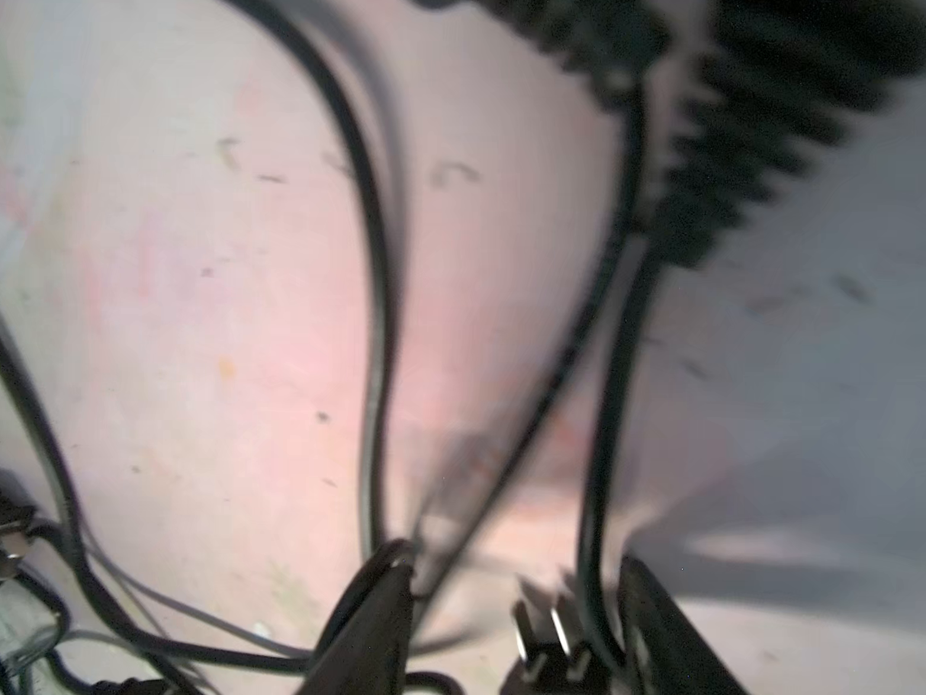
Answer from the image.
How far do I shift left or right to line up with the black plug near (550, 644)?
1.3 centimetres right.
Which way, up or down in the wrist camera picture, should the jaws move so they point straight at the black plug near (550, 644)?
Down.
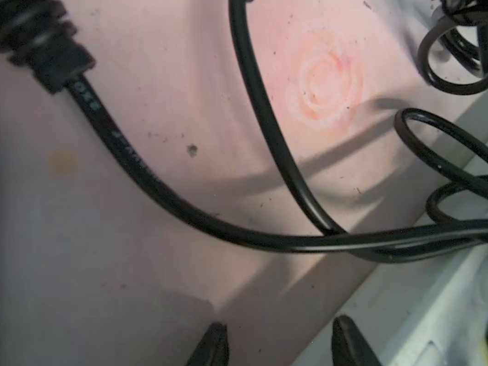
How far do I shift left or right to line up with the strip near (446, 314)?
5.7 centimetres right.
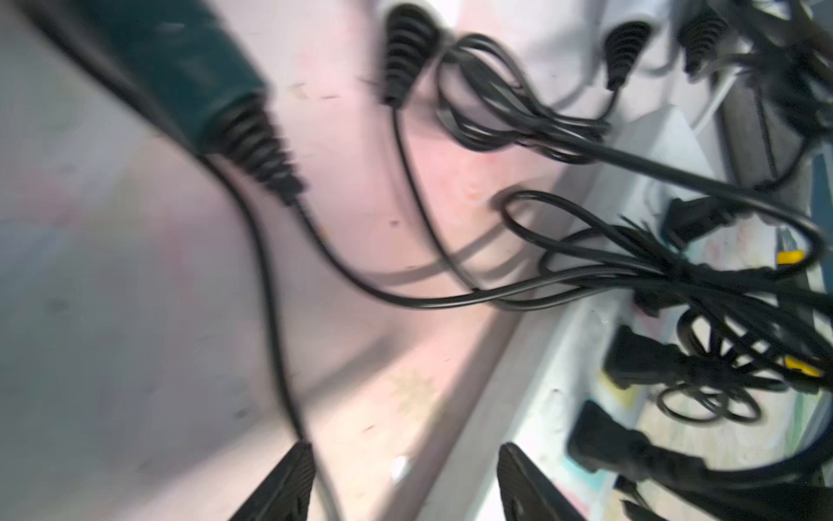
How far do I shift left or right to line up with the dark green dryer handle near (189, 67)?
5.6 centimetres left.
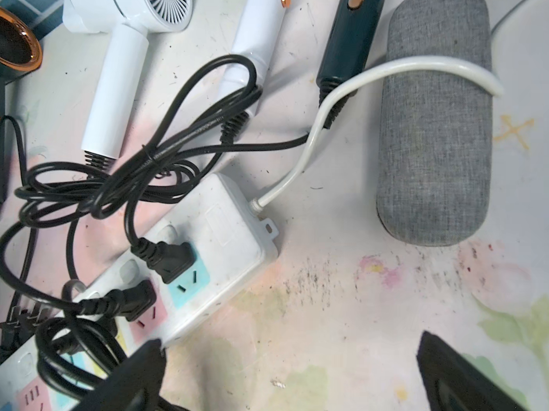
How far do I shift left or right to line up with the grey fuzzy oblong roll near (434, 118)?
8.7 centimetres right.
